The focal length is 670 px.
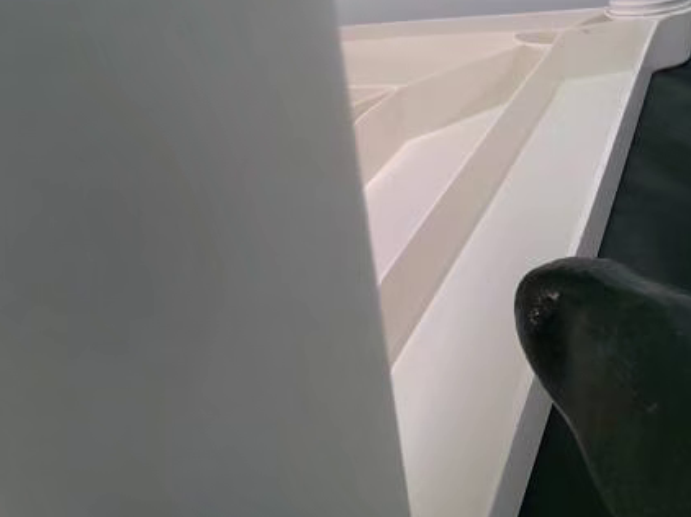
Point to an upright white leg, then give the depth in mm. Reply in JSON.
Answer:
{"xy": [82, 241], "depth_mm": 52}

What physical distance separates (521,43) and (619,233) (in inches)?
7.10

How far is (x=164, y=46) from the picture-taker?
0.174ft

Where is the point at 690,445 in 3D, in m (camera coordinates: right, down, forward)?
(0.033, 0.018, 0.067)

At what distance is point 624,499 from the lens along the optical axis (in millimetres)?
73

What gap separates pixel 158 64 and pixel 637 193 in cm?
24.9

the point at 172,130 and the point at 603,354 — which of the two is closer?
the point at 172,130

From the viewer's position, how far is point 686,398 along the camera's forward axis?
0.069m

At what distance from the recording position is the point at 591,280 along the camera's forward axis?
86 millimetres

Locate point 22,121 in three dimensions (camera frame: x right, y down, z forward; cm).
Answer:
(-2.4, -1.0, 4.7)

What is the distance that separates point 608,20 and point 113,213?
399 mm

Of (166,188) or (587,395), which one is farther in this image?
(587,395)

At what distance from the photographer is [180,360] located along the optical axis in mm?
59

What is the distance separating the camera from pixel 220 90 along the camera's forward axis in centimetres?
5.8

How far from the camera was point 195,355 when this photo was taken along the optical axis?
0.198 ft

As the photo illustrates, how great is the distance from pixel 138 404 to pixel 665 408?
52mm

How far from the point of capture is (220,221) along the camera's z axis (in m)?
0.060

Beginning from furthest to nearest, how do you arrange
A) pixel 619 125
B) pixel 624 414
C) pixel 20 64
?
pixel 619 125 > pixel 624 414 > pixel 20 64
